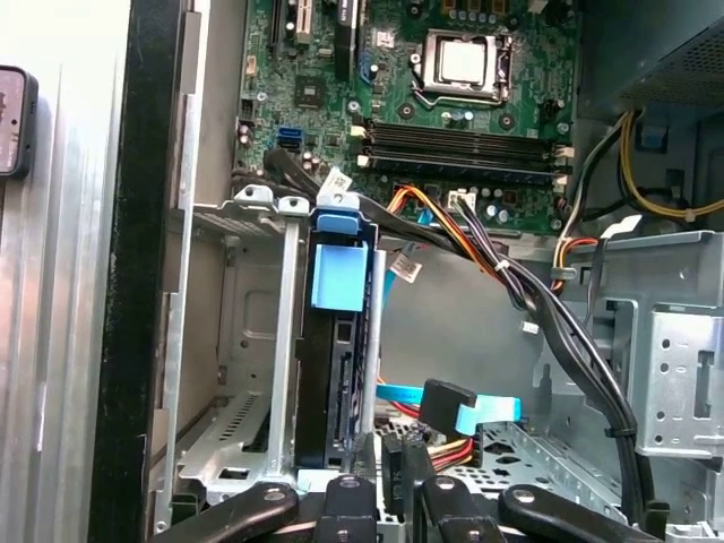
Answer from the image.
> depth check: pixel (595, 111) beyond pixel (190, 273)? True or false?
true
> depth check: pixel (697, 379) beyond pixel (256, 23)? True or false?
false
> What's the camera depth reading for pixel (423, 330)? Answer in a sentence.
I'd estimate 34.6cm.
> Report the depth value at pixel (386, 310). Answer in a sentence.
It's roughly 34.5cm from the lens.
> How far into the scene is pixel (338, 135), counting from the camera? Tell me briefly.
Around 32.2cm.
